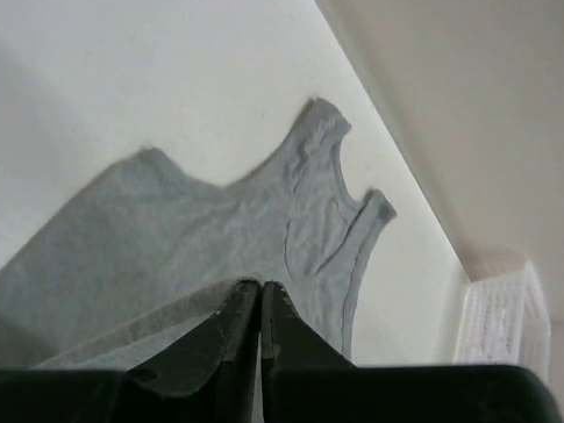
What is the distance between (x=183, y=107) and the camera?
362mm

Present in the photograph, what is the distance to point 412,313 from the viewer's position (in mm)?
646

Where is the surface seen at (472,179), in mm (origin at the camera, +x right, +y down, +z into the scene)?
(287, -47, 691)

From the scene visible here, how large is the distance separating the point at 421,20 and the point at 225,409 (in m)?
0.546

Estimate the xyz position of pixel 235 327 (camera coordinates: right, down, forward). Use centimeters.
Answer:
(-1.1, 2.6, 10.1)

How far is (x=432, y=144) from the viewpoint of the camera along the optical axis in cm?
66.7

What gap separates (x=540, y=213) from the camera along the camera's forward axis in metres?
0.694

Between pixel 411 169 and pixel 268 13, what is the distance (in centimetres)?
33.4

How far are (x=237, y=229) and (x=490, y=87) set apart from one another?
1.227 feet

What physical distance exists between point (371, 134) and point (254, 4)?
23.3 centimetres

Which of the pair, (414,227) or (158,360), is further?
(414,227)

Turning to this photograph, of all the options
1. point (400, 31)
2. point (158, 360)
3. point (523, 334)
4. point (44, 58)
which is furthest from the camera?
point (523, 334)

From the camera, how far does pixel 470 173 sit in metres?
0.684

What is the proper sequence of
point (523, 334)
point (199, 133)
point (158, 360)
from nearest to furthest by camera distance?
1. point (158, 360)
2. point (199, 133)
3. point (523, 334)

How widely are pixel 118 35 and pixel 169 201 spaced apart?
4.79 inches

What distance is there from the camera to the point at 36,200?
26.9 centimetres

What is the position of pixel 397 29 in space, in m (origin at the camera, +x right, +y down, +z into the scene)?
(0.135, -0.213, 0.547)

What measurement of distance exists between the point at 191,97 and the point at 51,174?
5.27 inches

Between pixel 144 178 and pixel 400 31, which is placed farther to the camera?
pixel 400 31

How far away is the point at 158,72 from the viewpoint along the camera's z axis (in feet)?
1.138

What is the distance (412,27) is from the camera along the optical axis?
0.538 m

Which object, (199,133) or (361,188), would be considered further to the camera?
(361,188)

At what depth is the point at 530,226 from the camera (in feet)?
2.372
